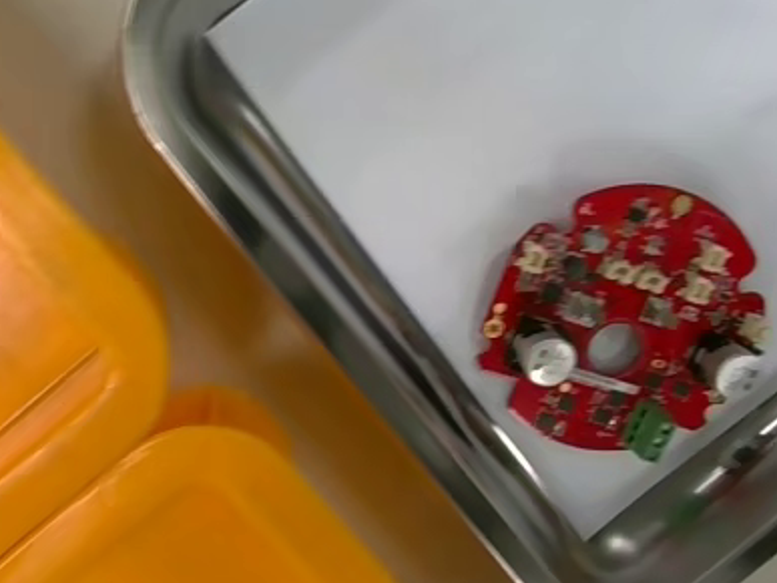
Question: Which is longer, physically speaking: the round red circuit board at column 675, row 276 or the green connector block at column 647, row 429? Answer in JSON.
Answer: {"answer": "round red circuit board"}

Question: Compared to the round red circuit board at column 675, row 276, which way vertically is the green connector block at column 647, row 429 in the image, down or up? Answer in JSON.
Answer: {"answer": "down"}

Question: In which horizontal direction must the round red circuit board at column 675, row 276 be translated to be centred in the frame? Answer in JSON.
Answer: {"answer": "left"}

